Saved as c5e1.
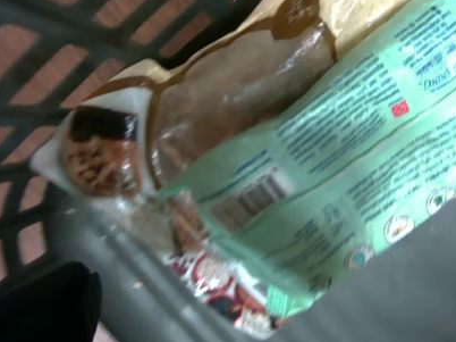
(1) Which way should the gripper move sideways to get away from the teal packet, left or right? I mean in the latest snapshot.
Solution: left
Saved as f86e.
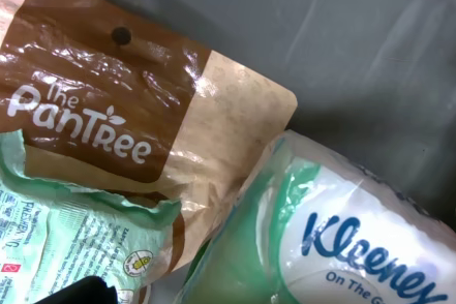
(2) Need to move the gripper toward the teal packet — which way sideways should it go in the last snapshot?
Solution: left
